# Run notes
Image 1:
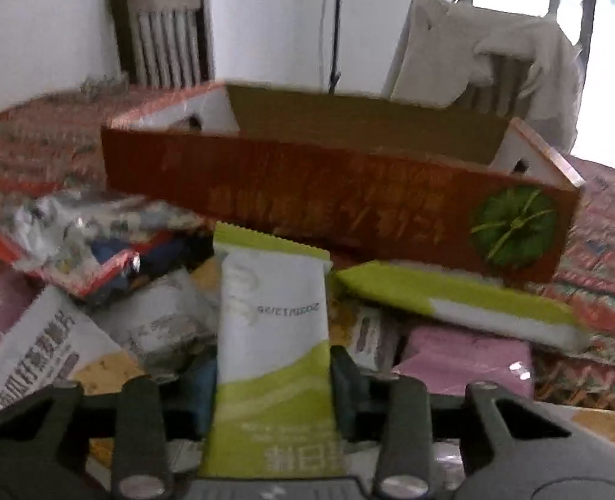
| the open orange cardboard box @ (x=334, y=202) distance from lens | 277 millimetres |
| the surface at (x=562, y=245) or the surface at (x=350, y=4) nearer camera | the surface at (x=562, y=245) |
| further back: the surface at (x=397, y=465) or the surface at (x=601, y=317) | the surface at (x=601, y=317) |
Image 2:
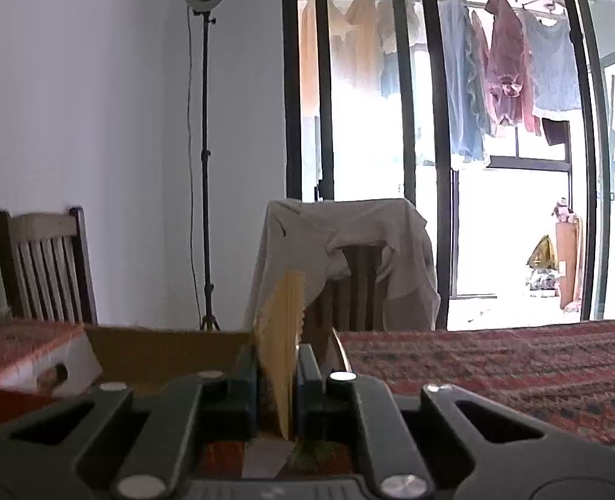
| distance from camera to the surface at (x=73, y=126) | 1243 millimetres |
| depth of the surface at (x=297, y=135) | 2080 millimetres |
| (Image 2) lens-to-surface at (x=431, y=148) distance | 2137 millimetres |
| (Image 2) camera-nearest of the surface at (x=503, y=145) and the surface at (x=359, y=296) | the surface at (x=359, y=296) |
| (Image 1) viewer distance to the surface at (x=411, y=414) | 79 millimetres |
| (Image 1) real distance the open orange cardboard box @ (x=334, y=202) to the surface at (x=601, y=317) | 205 millimetres |
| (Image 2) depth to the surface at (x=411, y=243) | 1240 millimetres |
